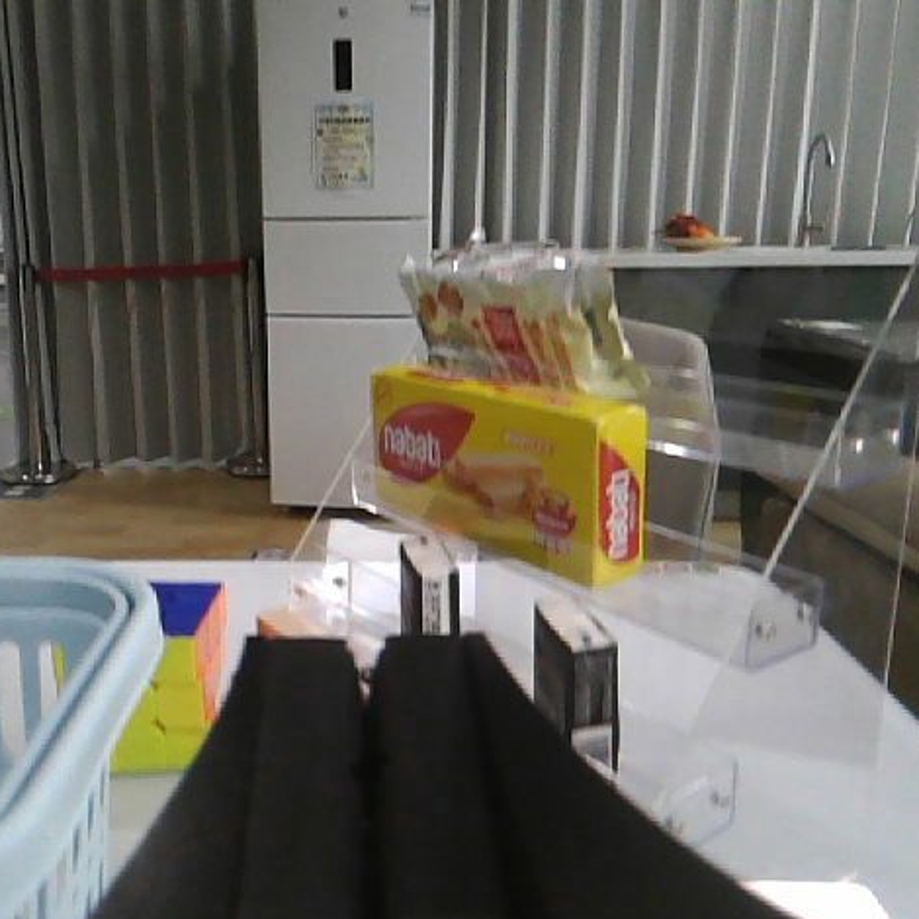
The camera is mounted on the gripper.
<question>Does the orange box near (530, 470) measure less than 20 centimetres from side to side?</question>
<answer>Yes</answer>
